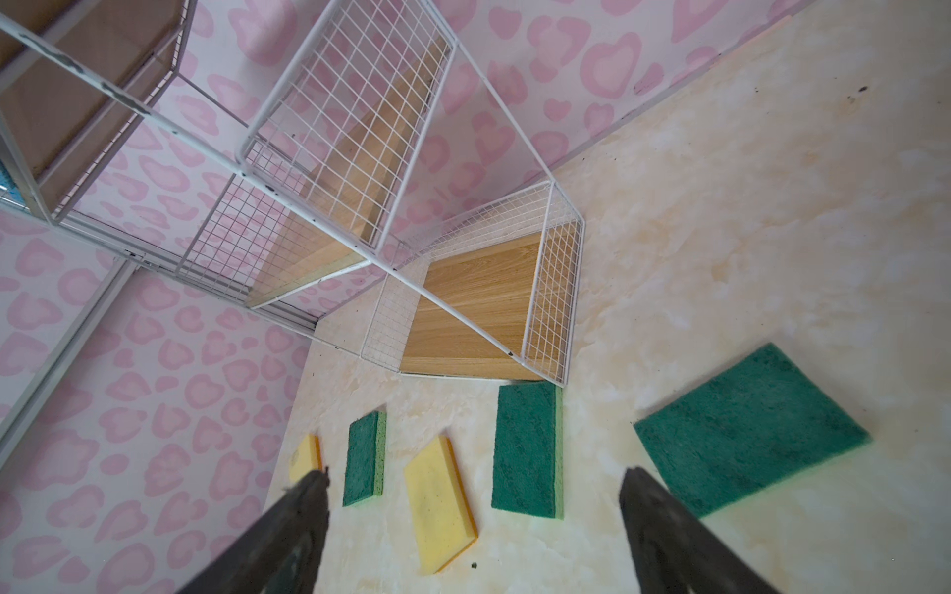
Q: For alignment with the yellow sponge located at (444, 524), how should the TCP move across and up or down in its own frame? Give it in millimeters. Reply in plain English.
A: The in-plane displacement from the gripper axis to the yellow sponge located at (444, 524) amounts to 28 mm to the left and 277 mm down.
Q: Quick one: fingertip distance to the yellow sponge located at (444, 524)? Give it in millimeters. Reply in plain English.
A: The yellow sponge located at (444, 524) is 319 mm away.
